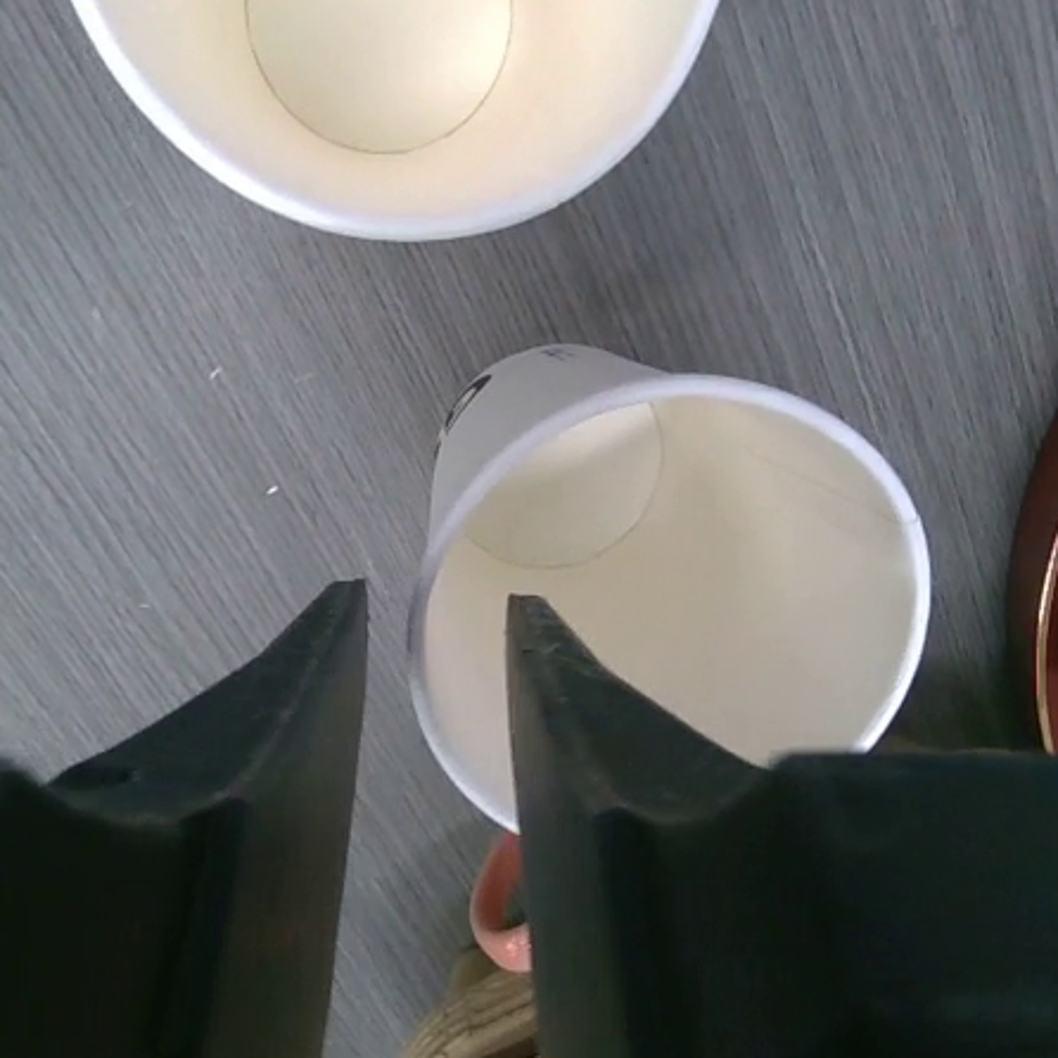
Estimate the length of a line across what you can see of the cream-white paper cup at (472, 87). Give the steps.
Actual size ~ 7.2 cm
Edges: (124, 87), (677, 87)
Size in pixels = 677 - 124 = 553 px
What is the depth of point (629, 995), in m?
0.061
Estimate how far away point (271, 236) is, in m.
0.231
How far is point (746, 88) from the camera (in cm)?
22.9
